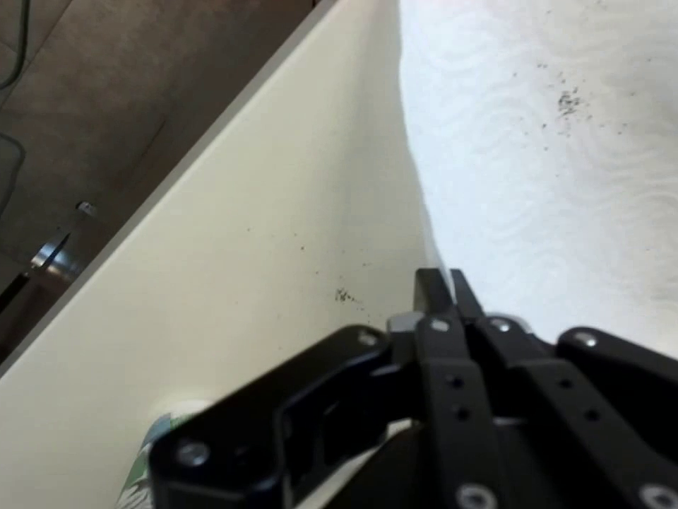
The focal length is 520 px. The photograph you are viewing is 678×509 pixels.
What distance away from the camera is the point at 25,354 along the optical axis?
0.974 feet

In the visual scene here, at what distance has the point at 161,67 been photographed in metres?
1.032

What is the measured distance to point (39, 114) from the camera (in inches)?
41.77

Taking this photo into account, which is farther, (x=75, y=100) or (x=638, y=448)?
(x=75, y=100)

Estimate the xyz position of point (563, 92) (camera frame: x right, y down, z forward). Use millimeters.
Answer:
(73, -52, 167)

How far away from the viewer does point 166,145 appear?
1113 millimetres

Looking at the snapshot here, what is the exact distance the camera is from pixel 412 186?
0.248m

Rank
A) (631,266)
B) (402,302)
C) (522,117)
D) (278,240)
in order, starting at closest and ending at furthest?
(522,117), (631,266), (278,240), (402,302)

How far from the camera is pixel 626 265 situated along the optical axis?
201mm

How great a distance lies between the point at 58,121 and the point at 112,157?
121 millimetres

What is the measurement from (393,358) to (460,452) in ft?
0.153

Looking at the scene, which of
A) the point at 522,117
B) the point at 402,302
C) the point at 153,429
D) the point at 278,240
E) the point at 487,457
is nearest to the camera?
the point at 487,457

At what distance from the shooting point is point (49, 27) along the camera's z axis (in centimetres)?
97.8

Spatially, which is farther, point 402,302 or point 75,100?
point 75,100

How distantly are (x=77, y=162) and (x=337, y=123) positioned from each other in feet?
3.485

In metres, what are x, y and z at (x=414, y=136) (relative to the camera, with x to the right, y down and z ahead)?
(0.025, -0.039, 0.170)

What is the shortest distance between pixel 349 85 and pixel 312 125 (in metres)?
0.024

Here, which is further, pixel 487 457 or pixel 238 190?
pixel 238 190

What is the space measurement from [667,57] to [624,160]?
0.111 ft

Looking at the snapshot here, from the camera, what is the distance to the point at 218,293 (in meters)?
0.277

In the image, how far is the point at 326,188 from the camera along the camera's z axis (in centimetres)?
24.6

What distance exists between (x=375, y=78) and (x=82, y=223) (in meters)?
1.075

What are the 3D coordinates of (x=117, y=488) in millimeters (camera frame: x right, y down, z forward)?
(-34, 36, 79)
